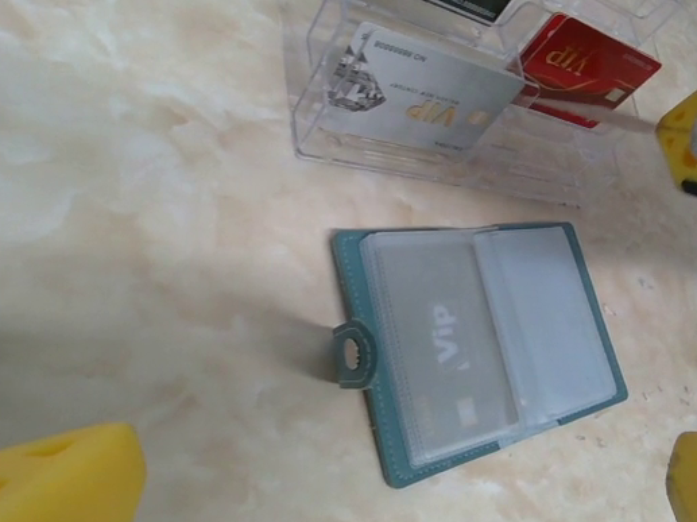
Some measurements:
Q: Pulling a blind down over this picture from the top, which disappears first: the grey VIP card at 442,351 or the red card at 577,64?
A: the red card
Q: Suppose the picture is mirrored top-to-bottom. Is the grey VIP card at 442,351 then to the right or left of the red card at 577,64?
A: left
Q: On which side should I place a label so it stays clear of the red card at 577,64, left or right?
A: left
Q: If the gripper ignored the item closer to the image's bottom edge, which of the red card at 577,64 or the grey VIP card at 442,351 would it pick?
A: the red card
